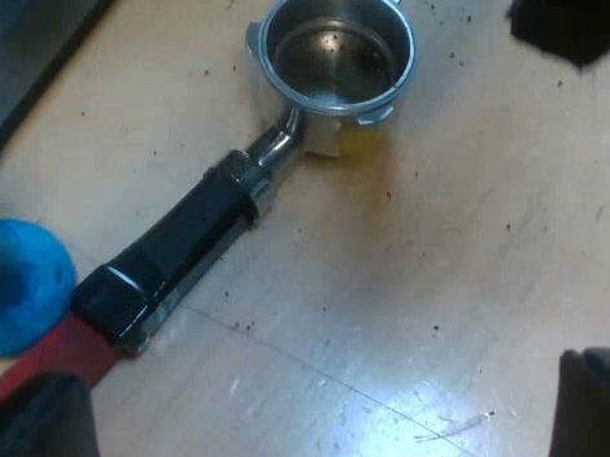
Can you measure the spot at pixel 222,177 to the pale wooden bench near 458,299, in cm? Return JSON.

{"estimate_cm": 9.9}

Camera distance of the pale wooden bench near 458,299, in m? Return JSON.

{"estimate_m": 0.296}

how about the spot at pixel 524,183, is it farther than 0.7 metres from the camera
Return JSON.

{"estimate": false}

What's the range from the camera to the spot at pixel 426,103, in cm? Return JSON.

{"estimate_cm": 32.4}

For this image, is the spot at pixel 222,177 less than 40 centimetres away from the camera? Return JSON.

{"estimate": true}

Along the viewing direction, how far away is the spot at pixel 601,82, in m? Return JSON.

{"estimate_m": 0.328}

